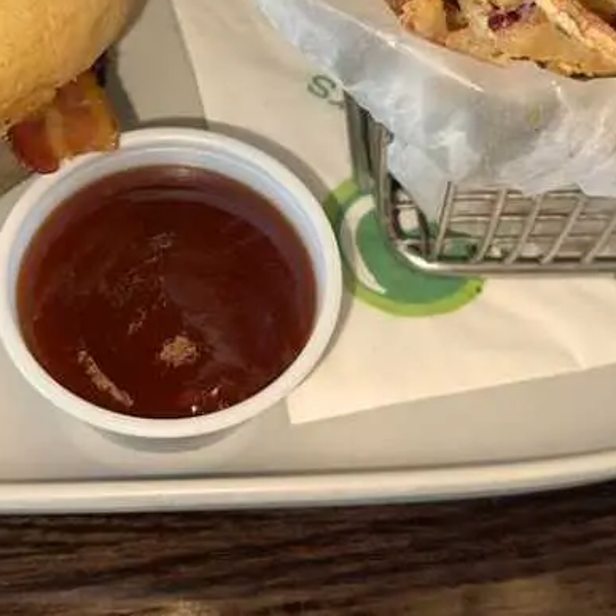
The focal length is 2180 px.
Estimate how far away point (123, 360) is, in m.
0.410
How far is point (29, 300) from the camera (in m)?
0.416
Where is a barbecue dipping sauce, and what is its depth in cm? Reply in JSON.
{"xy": [166, 293], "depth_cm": 41.7}
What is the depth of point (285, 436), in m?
0.416
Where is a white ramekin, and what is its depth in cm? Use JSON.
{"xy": [169, 155], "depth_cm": 43.7}
